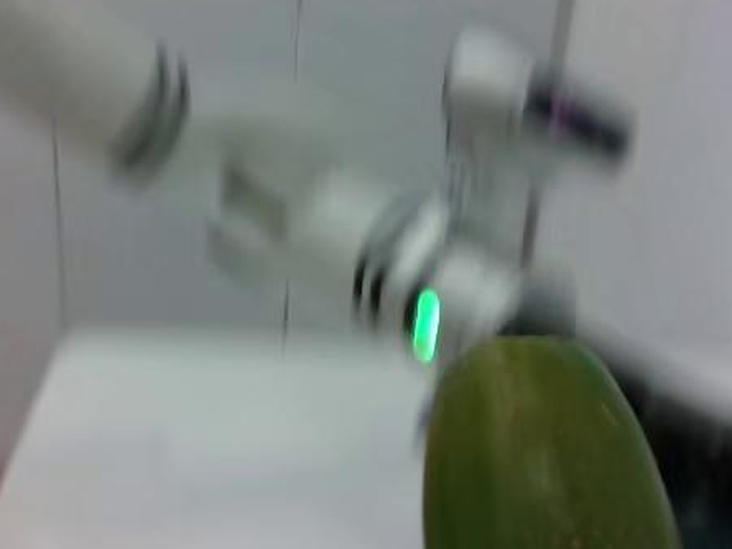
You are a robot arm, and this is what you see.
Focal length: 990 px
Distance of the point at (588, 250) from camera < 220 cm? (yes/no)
Yes.
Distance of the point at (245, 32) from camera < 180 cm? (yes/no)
Yes.
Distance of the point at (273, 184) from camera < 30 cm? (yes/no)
No.
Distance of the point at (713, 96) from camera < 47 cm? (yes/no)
No.
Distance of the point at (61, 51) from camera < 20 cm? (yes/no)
No.
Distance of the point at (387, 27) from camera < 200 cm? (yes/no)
Yes.
